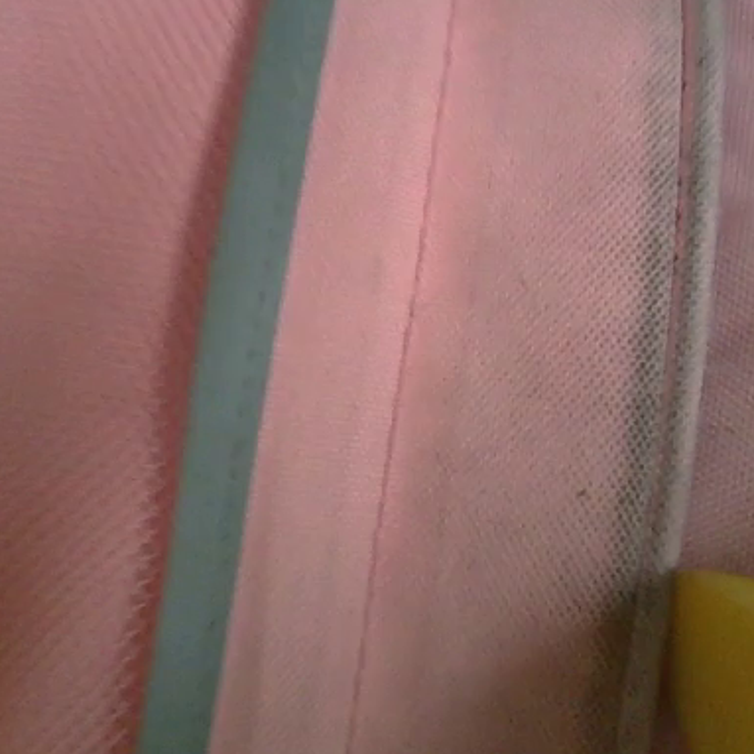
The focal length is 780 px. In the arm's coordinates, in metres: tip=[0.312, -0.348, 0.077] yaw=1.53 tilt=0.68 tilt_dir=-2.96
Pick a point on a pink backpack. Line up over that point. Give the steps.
Pink backpack: at (280, 495)
Going straight down, the gripper lands at: (288, 604)
Gap right in the picture ~ -0.001 m
Gap up in the picture ~ 0.014 m
Picture right, in the arm's axes = (cos(yaw), sin(yaw)) = (cos(1.53), sin(1.53)) = (0.041, 0.999)
Picture up, in the arm's axes = (-sin(yaw), cos(yaw)) = (-0.999, 0.041)
Move = gap right * picture right + gap up * picture up = -0.001 * (0.041, 0.999) + 0.014 * (-0.999, 0.041) = (-0.014, 0.000) m
Goal = tip + move = (0.312, -0.348) + (-0.014, 0.000) = (0.298, -0.348) m
Length of the move = sqrt((-0.014)**2 + 0.000**2) = 0.014 m
Already lined up (within 0.02 m)? 0.014 < 0.02, so yes
